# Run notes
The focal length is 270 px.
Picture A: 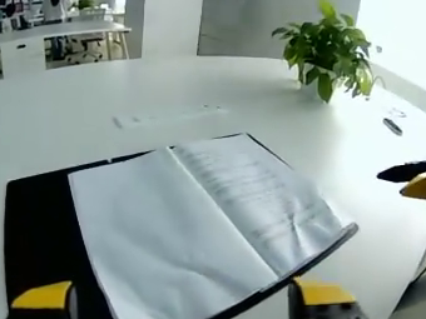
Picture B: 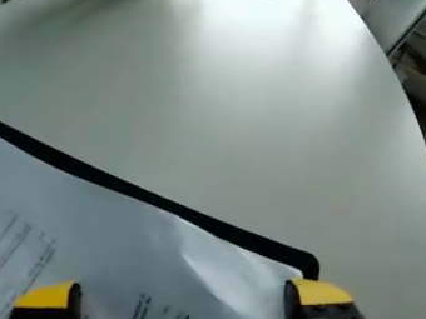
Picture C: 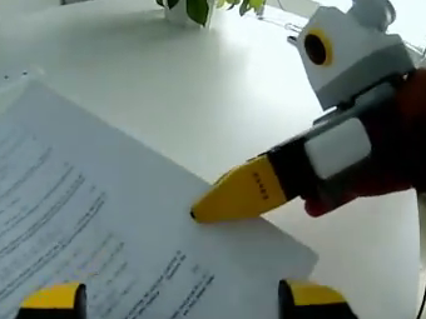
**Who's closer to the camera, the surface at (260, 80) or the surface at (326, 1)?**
The surface at (260, 80)

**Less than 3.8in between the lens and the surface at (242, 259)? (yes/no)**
No

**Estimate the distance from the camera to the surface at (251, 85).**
Approx. 16.1in

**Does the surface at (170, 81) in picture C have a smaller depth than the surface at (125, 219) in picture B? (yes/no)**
No

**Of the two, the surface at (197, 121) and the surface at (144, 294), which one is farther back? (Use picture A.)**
The surface at (197, 121)

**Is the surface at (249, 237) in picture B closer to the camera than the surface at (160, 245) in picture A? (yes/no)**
Yes

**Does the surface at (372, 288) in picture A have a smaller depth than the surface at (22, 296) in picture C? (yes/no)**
No

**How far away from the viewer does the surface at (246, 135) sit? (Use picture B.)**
Approx. 8.1in

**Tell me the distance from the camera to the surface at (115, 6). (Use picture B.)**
Approx. 16.9in

